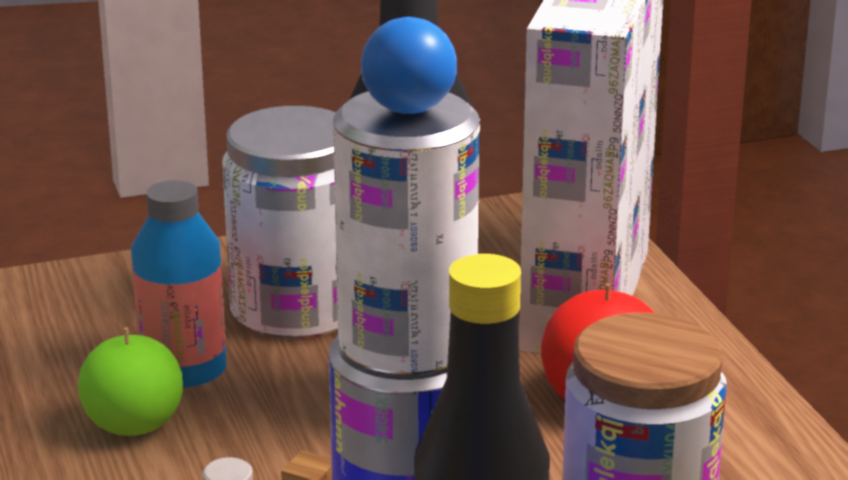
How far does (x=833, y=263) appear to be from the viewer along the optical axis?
3.239m

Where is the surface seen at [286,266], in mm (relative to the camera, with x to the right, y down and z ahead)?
(-85, 16, 1171)

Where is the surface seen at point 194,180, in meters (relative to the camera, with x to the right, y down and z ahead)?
(-0.424, -0.110, 3.494)

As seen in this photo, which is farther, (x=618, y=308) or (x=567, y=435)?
(x=618, y=308)

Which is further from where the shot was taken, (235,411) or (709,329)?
(709,329)

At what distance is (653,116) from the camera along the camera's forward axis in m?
1.246

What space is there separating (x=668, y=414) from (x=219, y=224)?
2497 mm

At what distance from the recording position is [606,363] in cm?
93.5

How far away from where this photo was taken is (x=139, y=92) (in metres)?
3.384

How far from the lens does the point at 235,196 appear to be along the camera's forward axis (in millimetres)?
1166

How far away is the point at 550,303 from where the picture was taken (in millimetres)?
1166

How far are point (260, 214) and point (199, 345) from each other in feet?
0.291

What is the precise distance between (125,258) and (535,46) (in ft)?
1.188

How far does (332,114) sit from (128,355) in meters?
0.218

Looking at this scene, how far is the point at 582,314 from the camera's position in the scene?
1096 millimetres

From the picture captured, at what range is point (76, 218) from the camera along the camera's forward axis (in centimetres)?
339.4
